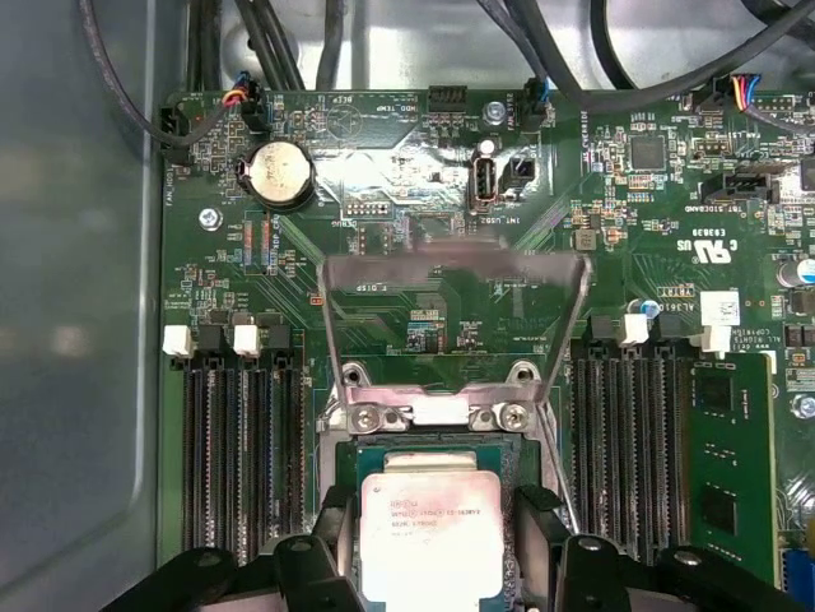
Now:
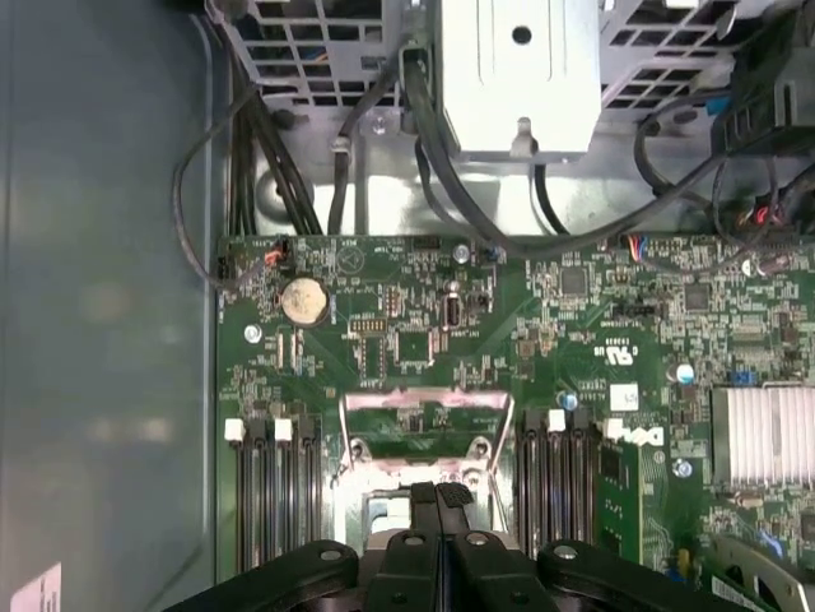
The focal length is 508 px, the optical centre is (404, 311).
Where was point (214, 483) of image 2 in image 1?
[155, 424]
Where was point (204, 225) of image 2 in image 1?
[144, 68]
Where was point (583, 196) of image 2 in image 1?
[654, 52]
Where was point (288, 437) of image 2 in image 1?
[253, 351]
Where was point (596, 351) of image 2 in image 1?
[680, 245]
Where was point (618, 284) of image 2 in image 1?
[708, 156]
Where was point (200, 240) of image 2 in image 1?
[137, 83]
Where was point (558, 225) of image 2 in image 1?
[625, 80]
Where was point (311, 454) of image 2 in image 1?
[288, 379]
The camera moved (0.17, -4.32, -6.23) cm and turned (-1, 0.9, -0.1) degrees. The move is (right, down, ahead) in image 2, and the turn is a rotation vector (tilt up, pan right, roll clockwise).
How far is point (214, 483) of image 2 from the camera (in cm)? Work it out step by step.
Match in image 1: (155, 424)
Lens distortion: small
Corrected for the turn = (155, 424) rotated by (1, -0.9, 0.1) degrees = (146, 415)
Parallax in x = 146 − 214 = -68 px
Pixels from centre = 146 − 404 = -258 px
Depth = (focal length × move right − pixels from centre × move ahead) ÷ parallax = (508 × 0.17 − (-258) × (-6.23)) ÷ (-68) = (86.36 − 1607.34) ÷ (-68) = -1520.98 ÷ (-68) = 22.4 cm
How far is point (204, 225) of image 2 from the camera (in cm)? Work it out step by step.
Match in image 1: (144, 68)
Lens distortion: small
Corrected for the turn = (144, 68) rotated by (1, -0.9, 0.1) degrees = (132, 54)
Parallax in y = 54 − 225 = -171 px
Pixels from centre = 54 − 311 = -257 px
Depth = (focal length × move down − pixels from centre × move ahead) ÷ parallax = (508 × (-4.32) − (-257) × (-6.23)) ÷ (-171) = (-2194.56 − 1601.11) ÷ (-171) = -3795.67 ÷ (-171) = 22.2 cm
